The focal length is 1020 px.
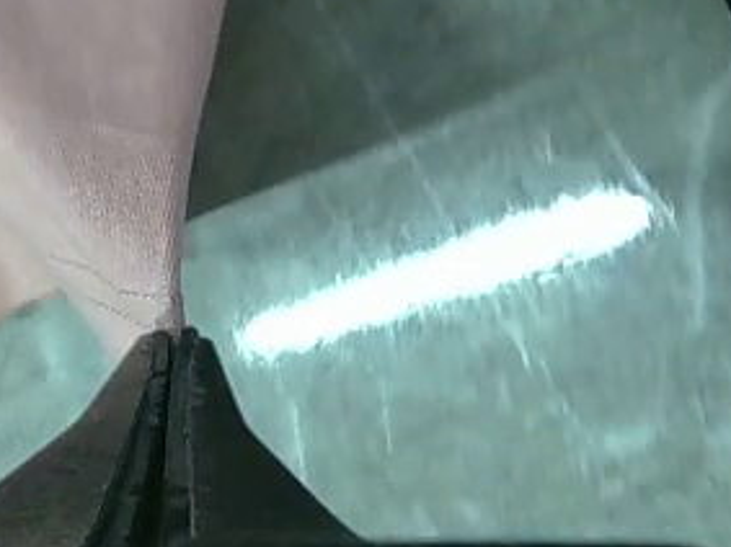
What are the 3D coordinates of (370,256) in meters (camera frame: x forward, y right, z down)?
(0.226, 0.001, -0.004)

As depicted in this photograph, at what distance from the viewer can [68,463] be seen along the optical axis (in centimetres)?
9.3

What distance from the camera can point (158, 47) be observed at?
0.599ft

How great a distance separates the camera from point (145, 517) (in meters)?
0.085

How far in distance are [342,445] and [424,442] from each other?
2.1 centimetres

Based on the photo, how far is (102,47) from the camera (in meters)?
0.185

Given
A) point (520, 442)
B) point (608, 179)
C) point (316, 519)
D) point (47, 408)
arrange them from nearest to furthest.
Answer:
1. point (316, 519)
2. point (608, 179)
3. point (520, 442)
4. point (47, 408)

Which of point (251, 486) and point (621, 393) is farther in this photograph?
point (621, 393)

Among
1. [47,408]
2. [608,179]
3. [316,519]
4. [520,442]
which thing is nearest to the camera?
[316,519]

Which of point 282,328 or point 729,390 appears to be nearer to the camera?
point 729,390

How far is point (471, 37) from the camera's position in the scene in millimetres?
199

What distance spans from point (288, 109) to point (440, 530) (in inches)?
4.14

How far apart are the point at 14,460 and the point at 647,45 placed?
0.711ft

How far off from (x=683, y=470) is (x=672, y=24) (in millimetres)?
89

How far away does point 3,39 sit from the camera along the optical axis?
0.191m

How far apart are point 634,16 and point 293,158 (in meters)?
0.076

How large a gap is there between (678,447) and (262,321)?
94 millimetres

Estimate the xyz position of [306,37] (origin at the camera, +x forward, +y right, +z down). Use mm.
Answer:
(212, -13, -50)

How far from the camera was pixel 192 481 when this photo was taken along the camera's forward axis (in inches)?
3.53

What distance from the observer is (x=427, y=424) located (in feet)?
0.775

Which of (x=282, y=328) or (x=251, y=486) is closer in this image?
(x=251, y=486)

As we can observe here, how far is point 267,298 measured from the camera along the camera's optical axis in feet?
0.790

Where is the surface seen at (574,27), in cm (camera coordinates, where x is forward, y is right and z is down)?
(19.1, 3.8, -4.5)
